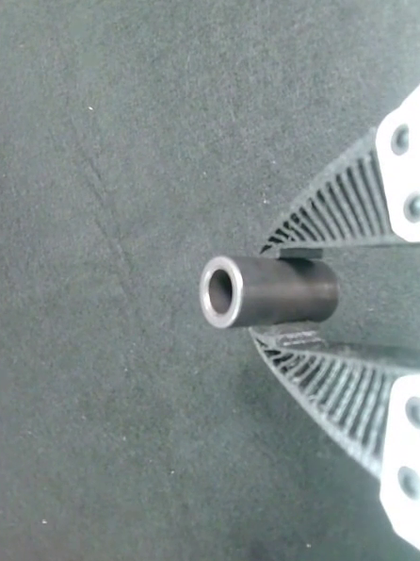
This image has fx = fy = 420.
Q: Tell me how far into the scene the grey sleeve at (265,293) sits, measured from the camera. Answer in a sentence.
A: The distance from the camera to the grey sleeve at (265,293) is 0.114 meters.
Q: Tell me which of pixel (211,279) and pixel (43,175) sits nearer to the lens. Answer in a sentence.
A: Looking at pixel (211,279) and pixel (43,175), what sits nearer the lens is pixel (211,279).
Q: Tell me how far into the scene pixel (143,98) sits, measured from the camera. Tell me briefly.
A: The camera's distance to pixel (143,98) comes out to 0.201 meters.
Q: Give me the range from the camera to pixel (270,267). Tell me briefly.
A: The camera's distance to pixel (270,267) comes out to 0.118 meters.
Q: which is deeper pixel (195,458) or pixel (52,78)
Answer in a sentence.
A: Of pixel (195,458) and pixel (52,78), the camera is farther from pixel (52,78).
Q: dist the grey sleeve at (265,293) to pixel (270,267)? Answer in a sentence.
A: Taking depth into account, the grey sleeve at (265,293) and pixel (270,267) are 0.008 meters apart.
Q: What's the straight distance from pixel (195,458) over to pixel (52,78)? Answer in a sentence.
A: The vector from pixel (195,458) to pixel (52,78) has a length of 0.205 meters.
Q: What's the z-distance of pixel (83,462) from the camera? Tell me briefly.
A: Pixel (83,462) has a depth from the camera of 0.216 meters.
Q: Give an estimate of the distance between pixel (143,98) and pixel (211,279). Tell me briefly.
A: Going straight from pixel (143,98) to pixel (211,279) covers 0.123 meters.
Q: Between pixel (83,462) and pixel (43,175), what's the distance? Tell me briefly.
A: The estimated distance from pixel (43,175) to pixel (83,462) is 0.150 meters.
